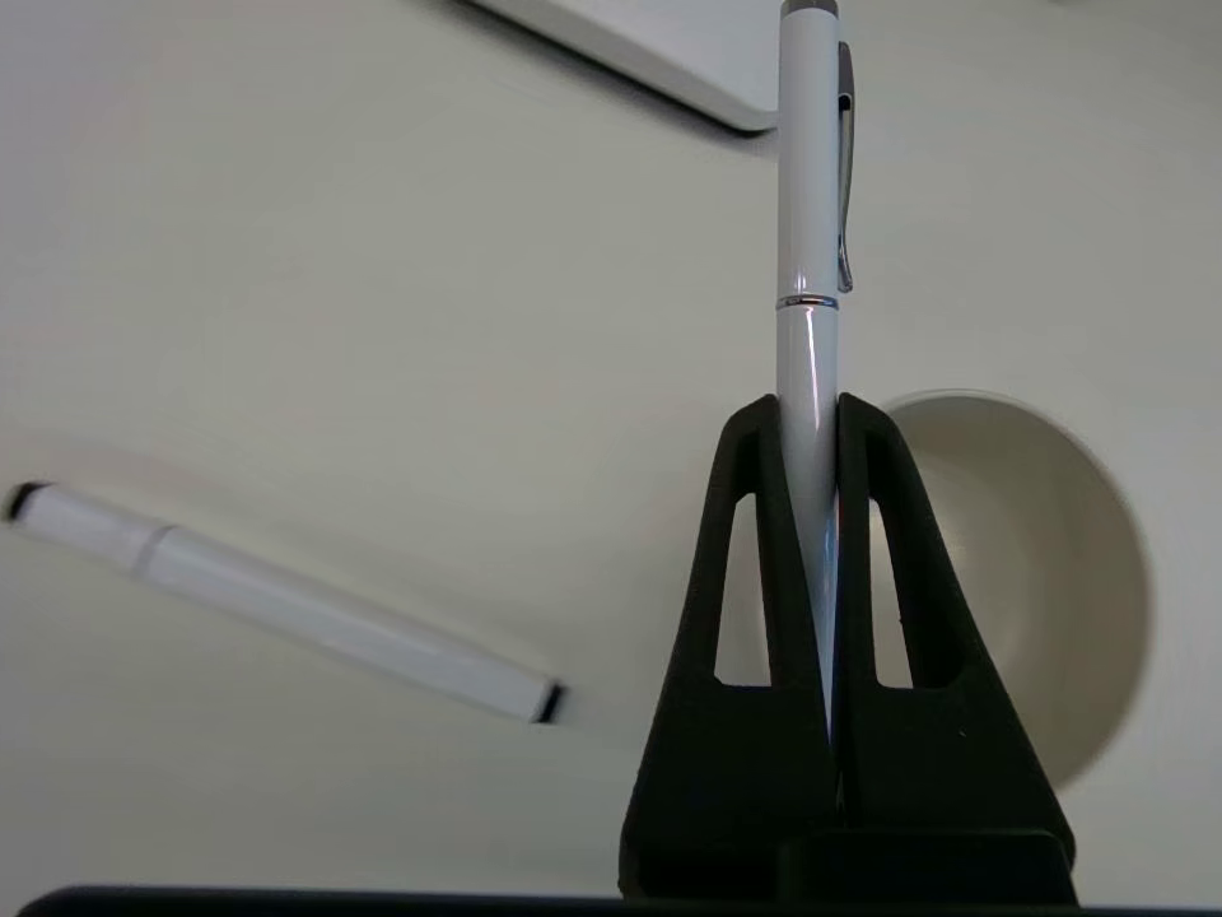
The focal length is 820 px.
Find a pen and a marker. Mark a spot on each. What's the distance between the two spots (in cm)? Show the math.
Pen: pixel (815, 59), depth ≈ 13.3 cm
Marker: pixel (164, 555), depth ≈ 22.9 cm
Difference across the image ≈ 19.5 cm
Depth difference = 22.9 - 13.3 = 9.6 cm
Total distance = sqrt(difference across the image^2 + depth difference^2) = sqrt(19.5^2 + 9.6^2) = 21.7 cm
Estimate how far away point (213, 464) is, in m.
0.238
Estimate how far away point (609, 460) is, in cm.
26.5
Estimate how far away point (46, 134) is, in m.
0.242
